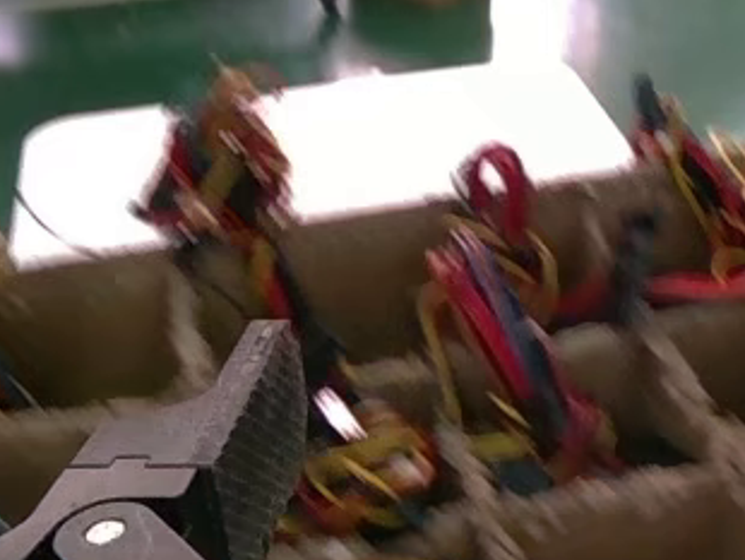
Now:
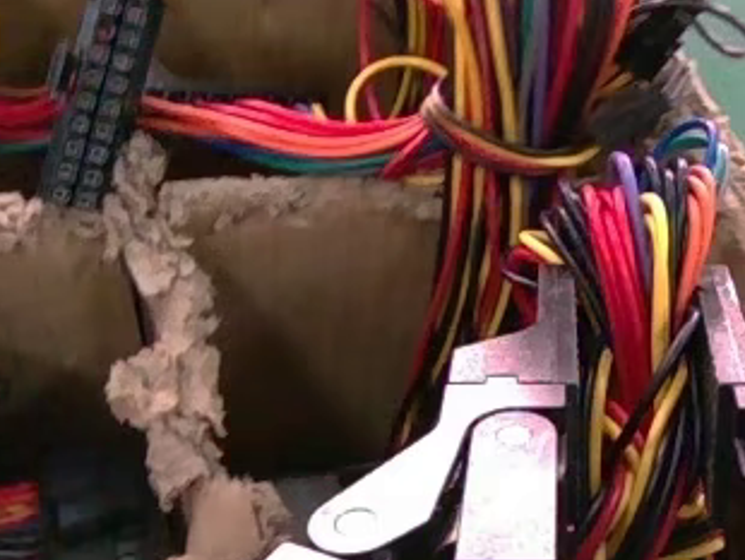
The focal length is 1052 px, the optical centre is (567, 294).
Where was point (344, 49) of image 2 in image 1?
[693, 258]
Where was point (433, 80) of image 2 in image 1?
out of view
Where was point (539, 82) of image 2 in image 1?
out of view
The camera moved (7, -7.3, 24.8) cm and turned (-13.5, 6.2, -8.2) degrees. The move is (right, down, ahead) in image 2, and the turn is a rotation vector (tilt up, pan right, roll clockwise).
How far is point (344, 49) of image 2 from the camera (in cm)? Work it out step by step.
Same point in image 1: (693, 258)
Lens distortion: small
With the camera's turn undone = (693, 258) rotated by (13.5, -6.2, 8.2) degrees = (603, 16)
Shift in x = 603 - 344 = 259 px
Pixels from centre = 603 - 567 = 36 px
Depth = (focal length × move right - pixels from centre × move ahead) / shift = (1052 × 7 - 36 × 24.8) / 259 = (7364 - 892.8) / 259 = 6471.2 / 259 = 25.0 cm
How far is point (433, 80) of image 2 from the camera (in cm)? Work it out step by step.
Same point in image 1: out of view, so can't triangulate
Depth by eye ≈ 22.1 cm
